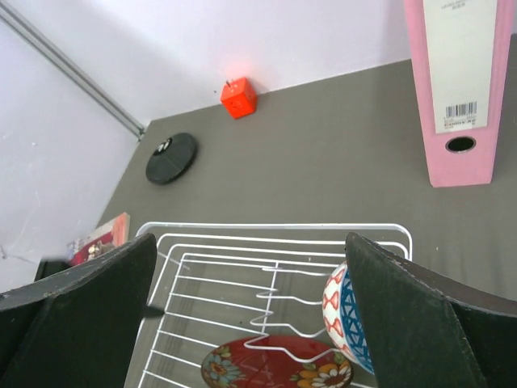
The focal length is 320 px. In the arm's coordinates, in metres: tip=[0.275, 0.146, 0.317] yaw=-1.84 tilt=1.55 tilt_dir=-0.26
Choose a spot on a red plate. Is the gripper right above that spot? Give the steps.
Red plate: pixel (234, 365)
Spot straight below the gripper: (348, 333)
Gap right in the picture ≈ -0.141 m
Gap up in the picture ≈ -0.006 m
Picture right, in the arm's axes = (cos(yaw), sin(yaw)) = (cos(-1.84), sin(-1.84)) = (-0.266, -0.964)
Picture up, in the arm's axes = (-sin(yaw), cos(yaw)) = (0.964, -0.266)
Move = gap right × picture right + gap up × picture up = -0.141 × (-0.266, -0.964) + (-0.006) × (0.964, -0.266) = (0.032, 0.138) m
Target = tip + move = (0.275, 0.146) + (0.032, 0.138) = (0.307, 0.284) m
Distance to move = √(0.032² + 0.138²) = 0.142 m
Lined up (within 0.02 m)? 0.142 ≥ 0.02, so no
